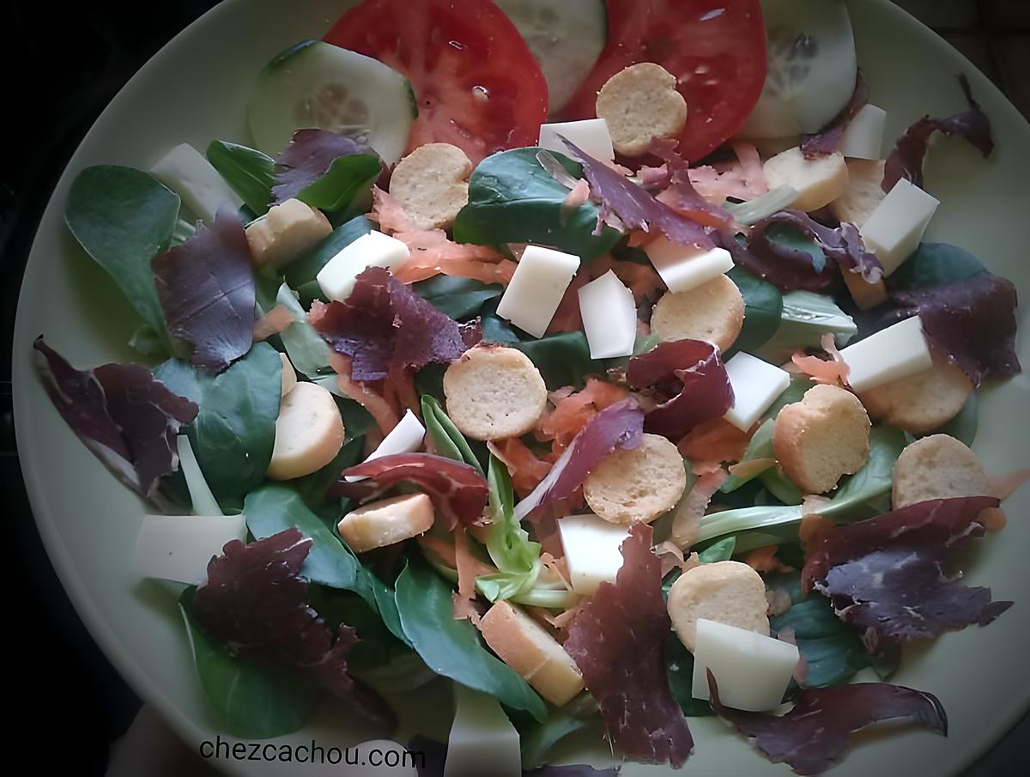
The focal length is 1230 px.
What's the depth to the cucumber slice at pixel <330, 100>?
A: 19.9 cm B: 34.6 cm C: 60.2 cm
Answer:
B
Give me the depth of the surface at <660, 76>.
A: 9.8 cm B: 34.9 cm C: 18.5 cm
Answer:
B
Measure the cucumber slice at pixel <330, 100> to the surface at <196, 661>, straight line.
A: 22.6 cm B: 15.8 cm
Answer:
B
What is the true 3D distance from the salad greens at pixel <124, 231> to the surface at <877, 375>?
A: 12.3 cm B: 53.5 cm C: 32.8 cm D: 20.1 cm
Answer:
D
Give me the depth of the salad greens at pixel <124, 231>.
A: 31.9 cm B: 48.7 cm
Answer:
A
